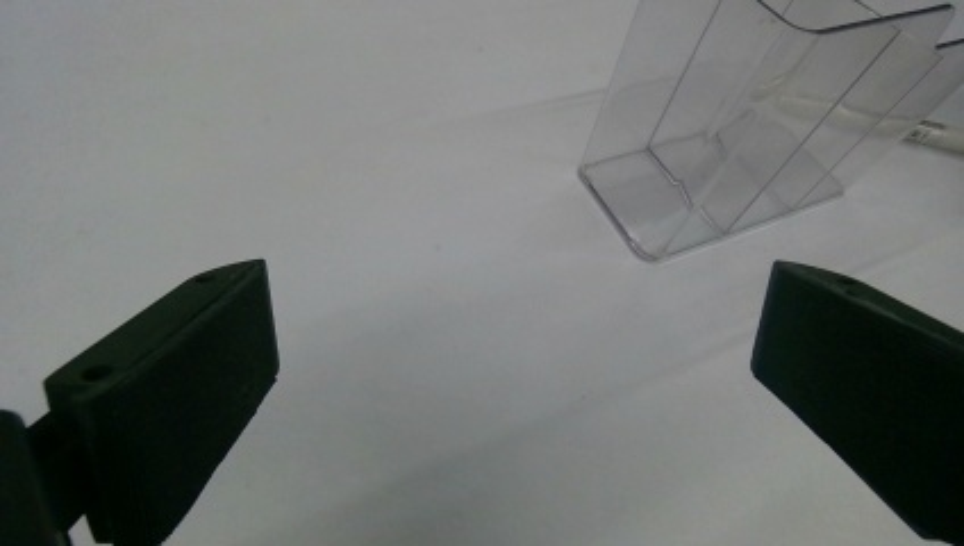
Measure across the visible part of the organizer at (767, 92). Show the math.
Actual span ~ 12.9 cm
Edge pixels: (594, 130), (908, 130)
Span in the image = 908 - 594 = 314 px
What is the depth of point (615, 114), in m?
0.20
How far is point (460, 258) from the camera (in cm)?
19.6
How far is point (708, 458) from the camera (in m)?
0.16
